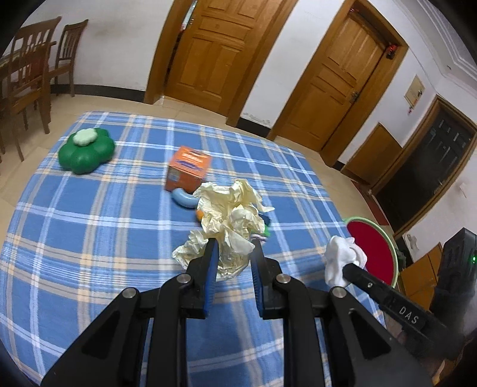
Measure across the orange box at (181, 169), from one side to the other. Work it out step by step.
Real span: about 4.3 cm
Opposite edges: (168, 165), (204, 177)
Span in pixels = sqrt((204 - 168)^2 + (177 - 165)^2) = 38 px
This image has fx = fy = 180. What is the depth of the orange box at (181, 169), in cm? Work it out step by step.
Distance from the camera = focal length * real span / span in pixels = 180 * 4.3 / 38 = 20.4 cm
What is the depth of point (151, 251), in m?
0.167
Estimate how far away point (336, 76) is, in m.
1.488
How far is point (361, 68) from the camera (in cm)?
135.9
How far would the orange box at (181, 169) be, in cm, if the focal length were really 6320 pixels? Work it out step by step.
Distance from the camera = focal length * real span / span in pixels = 6320 * 4.3 / 38 = 715.2 cm
